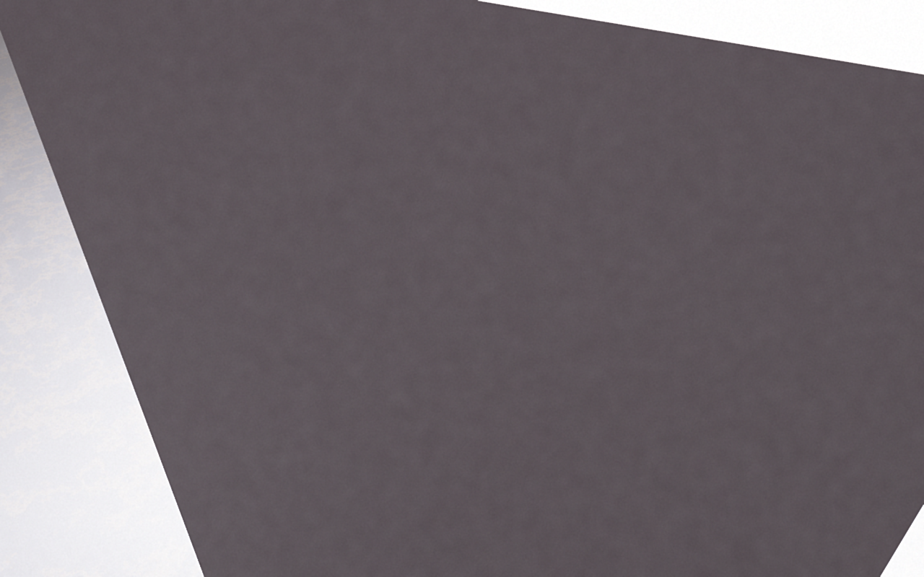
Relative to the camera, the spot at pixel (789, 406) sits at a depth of 17.8 centimeters.
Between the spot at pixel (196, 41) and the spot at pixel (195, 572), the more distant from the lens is the spot at pixel (195, 572).
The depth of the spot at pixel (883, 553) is 19.1 centimeters.
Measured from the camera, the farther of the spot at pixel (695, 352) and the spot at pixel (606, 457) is the spot at pixel (606, 457).
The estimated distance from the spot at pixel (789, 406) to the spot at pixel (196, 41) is 16.1 centimeters.
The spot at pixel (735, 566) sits 21.7 centimeters from the camera.
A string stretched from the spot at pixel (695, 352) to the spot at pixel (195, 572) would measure 74.3 centimeters.
